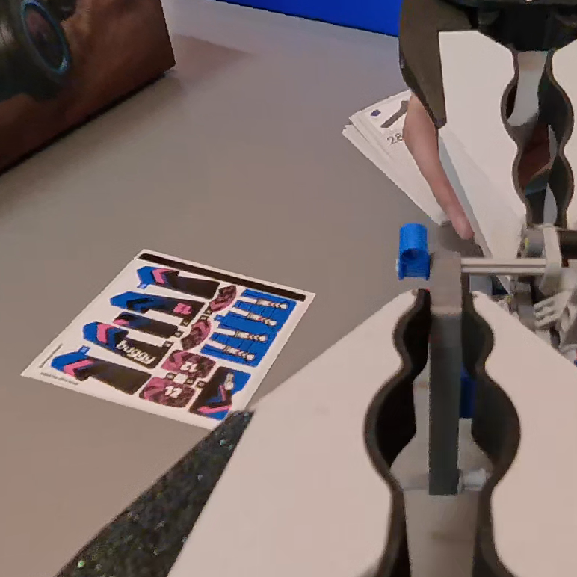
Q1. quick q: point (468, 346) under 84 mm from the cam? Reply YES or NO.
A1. NO.

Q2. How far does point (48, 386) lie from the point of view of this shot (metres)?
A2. 0.25

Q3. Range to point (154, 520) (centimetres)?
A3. 8

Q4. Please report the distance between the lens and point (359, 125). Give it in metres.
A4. 0.38

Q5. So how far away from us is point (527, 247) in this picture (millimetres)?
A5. 156

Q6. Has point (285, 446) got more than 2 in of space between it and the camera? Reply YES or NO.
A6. YES.

